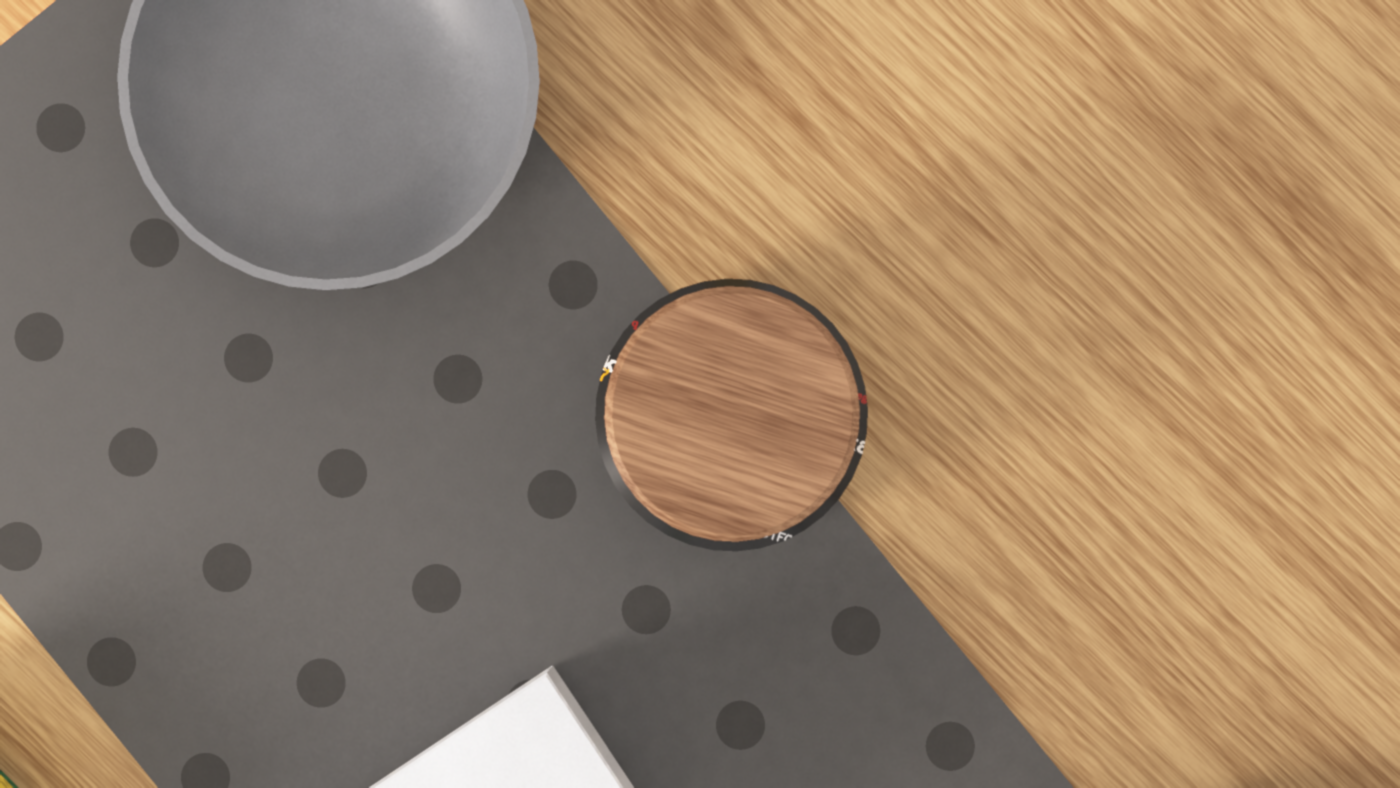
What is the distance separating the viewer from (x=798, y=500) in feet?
3.769

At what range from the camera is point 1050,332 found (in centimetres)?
128.0

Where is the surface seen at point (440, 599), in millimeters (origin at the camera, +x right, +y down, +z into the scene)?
(-76, 60, 1278)

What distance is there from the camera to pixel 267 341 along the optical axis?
1.279 metres

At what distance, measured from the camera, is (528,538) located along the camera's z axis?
127.8 cm

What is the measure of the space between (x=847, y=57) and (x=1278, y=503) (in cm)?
18.1

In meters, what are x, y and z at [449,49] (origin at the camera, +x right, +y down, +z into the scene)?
(-0.073, -0.100, 1.275)

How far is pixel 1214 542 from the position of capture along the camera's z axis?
1279 mm

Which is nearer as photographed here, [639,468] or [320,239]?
[639,468]

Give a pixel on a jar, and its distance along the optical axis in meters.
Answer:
[731,414], 1.149 meters

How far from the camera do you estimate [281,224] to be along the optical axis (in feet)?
4.161

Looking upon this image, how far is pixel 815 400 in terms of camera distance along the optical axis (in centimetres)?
114.9

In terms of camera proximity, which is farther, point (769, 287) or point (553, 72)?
point (553, 72)

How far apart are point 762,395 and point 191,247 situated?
0.705ft

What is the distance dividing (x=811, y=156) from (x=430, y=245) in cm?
11.7

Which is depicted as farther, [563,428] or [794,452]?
[563,428]

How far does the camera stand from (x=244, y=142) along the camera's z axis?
1.276 meters

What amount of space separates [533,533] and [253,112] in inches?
5.80
